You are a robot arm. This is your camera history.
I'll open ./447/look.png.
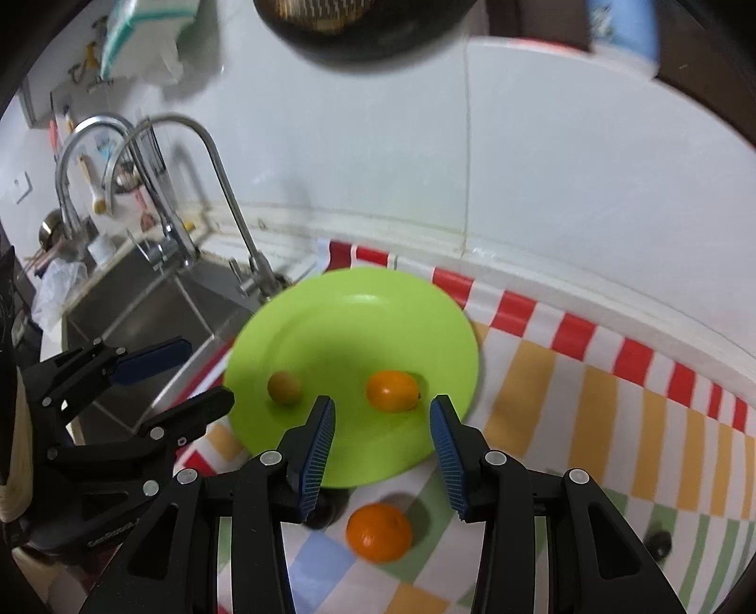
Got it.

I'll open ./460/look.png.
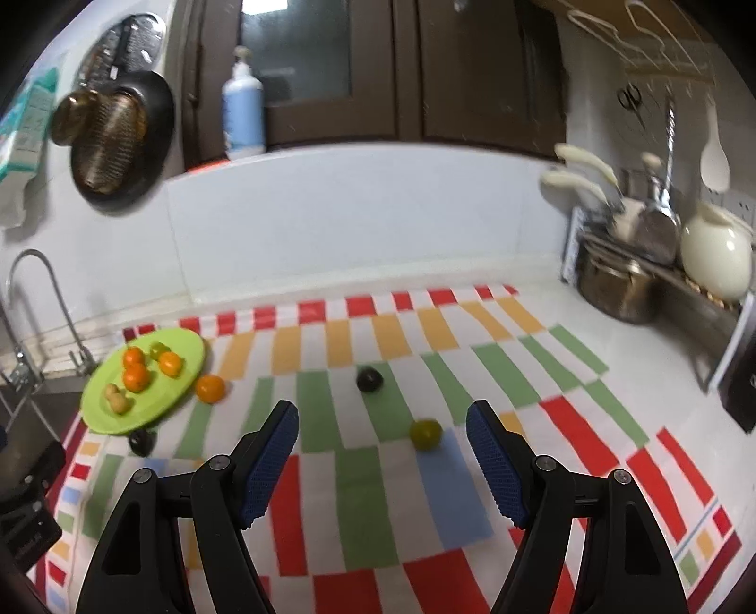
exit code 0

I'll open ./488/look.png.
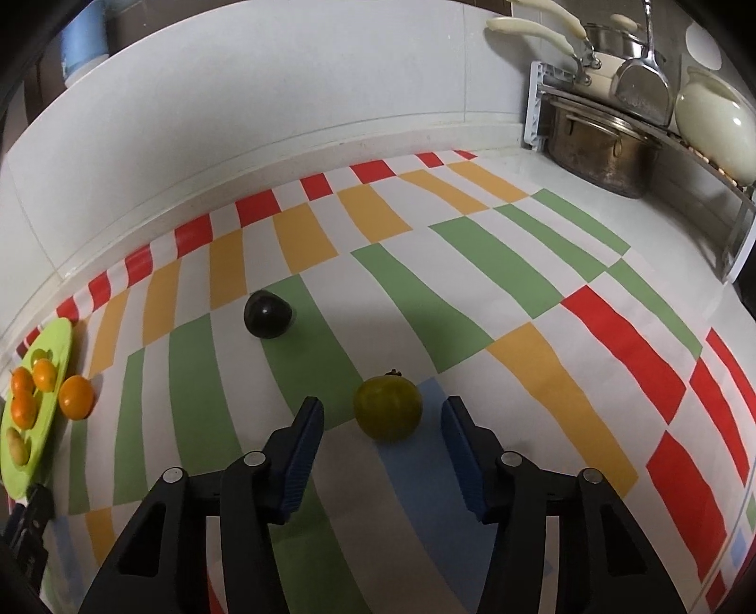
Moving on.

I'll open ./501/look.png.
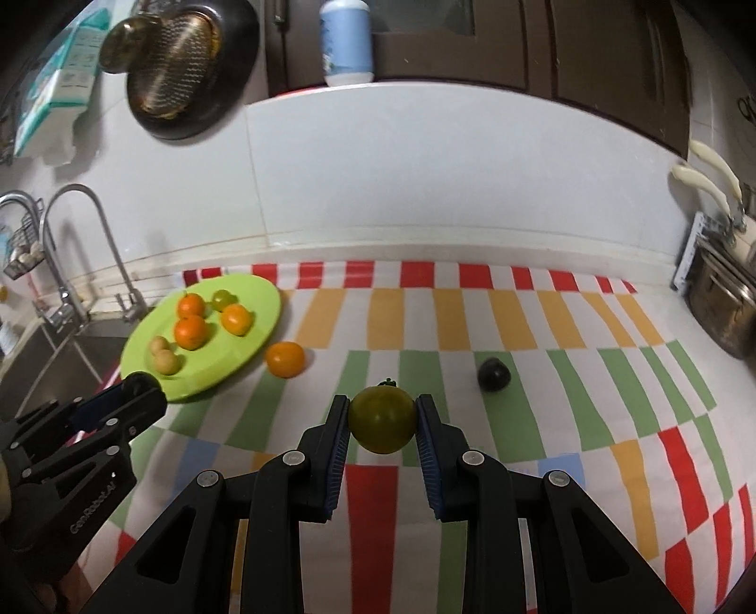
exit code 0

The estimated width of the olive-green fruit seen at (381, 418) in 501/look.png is 2.7cm.
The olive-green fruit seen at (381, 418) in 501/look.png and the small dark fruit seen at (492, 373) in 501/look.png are 14.5cm apart.
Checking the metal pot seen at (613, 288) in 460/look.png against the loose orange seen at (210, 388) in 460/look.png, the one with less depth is the loose orange.
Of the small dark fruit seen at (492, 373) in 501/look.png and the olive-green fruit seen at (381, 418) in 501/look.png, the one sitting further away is the small dark fruit.
